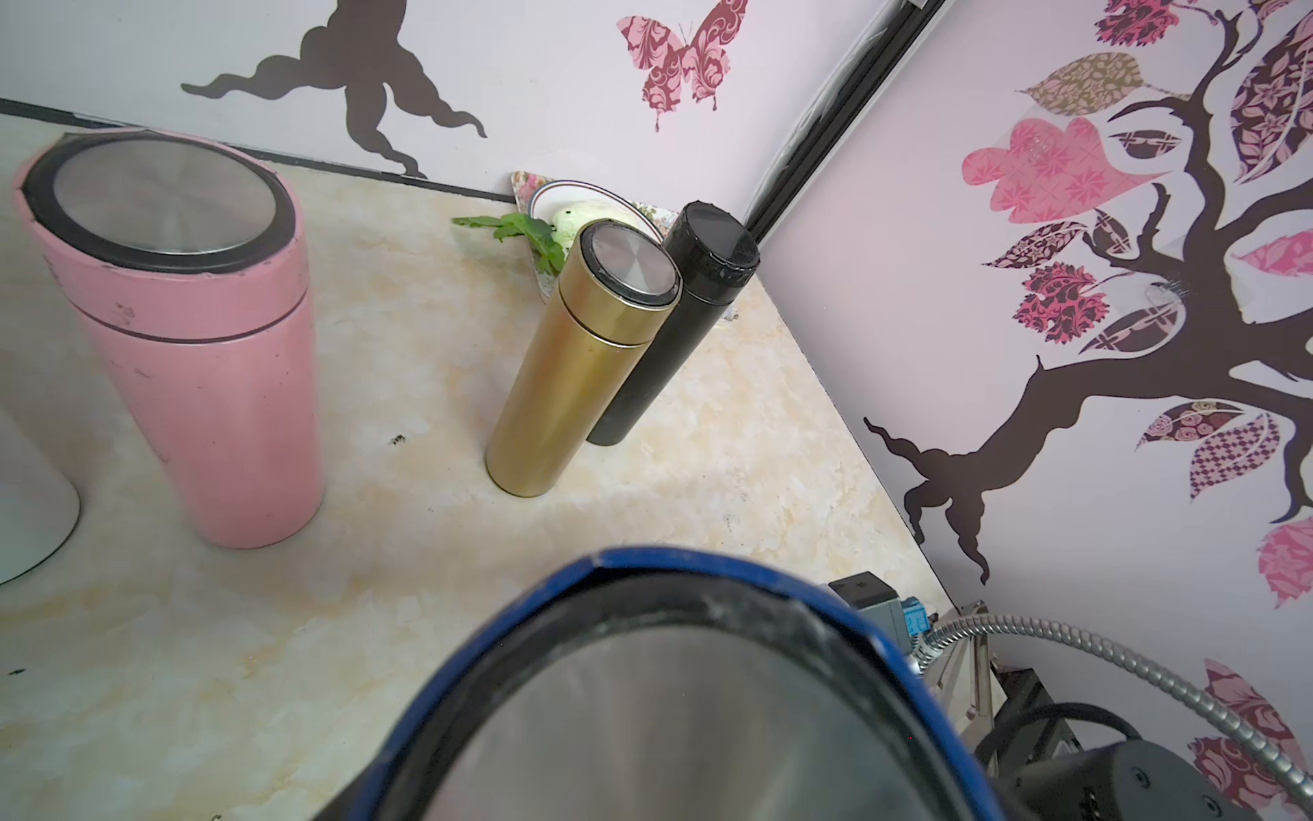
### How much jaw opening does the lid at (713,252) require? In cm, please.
5.9 cm.

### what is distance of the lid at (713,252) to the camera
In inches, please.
11.3 in.

